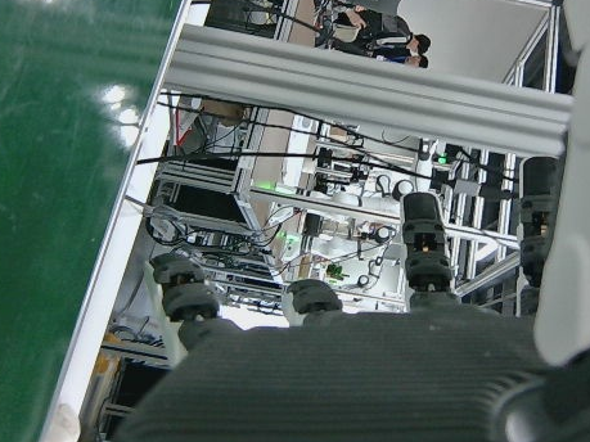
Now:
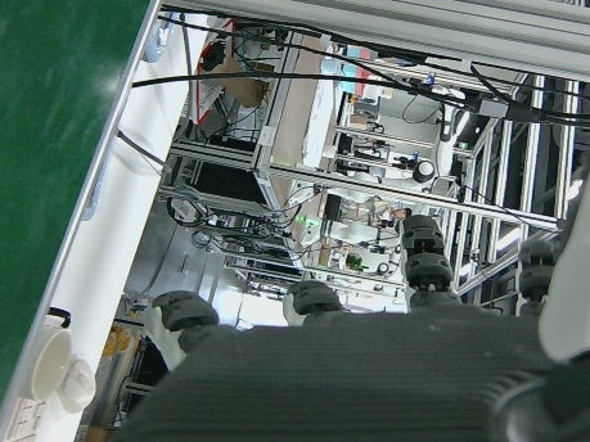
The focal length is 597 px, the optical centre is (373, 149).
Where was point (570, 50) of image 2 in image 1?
[535, 134]
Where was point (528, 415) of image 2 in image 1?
on the gripper
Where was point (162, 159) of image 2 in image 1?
[145, 201]
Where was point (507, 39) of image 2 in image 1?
[478, 123]
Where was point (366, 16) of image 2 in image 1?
[348, 101]
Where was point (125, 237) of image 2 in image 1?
[109, 278]
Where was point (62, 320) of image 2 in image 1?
hidden
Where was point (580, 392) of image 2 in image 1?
on the gripper
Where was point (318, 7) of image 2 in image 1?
[302, 92]
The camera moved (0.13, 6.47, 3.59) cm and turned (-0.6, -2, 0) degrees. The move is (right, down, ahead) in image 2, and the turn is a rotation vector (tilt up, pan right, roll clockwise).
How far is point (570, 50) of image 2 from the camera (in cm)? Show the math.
Match in image 1: (535, 134)
Lens distortion: small
Without the rotation = (535, 134) rotated by (0.6, 2, 0) degrees = (558, 128)
Parallax in y = 128 - 50 = 78 px
Pixels from centre = 128 - 149 = -21 px
Depth = (focal length * move down - pixels from centre * move ahead) / parallax = (597 * 6.47 - (-21) * 3.59) / 78 = (3862.59 - (-75.39)) / 78 = 3937.98 / 78 = 50.5 cm
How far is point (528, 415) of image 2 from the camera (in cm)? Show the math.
Match in image 1: it moves with the camera, so can't triangulate
Estimated depth ≈ 8.2 cm
